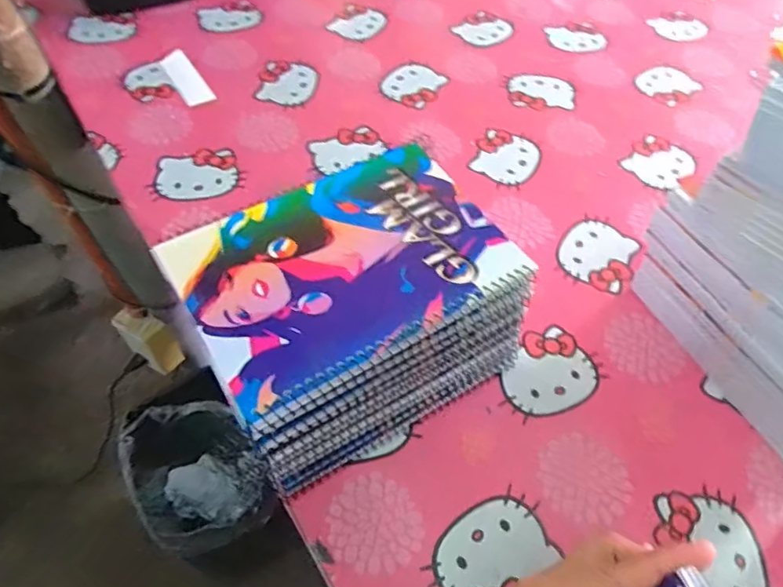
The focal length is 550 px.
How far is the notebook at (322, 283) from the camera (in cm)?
35.0
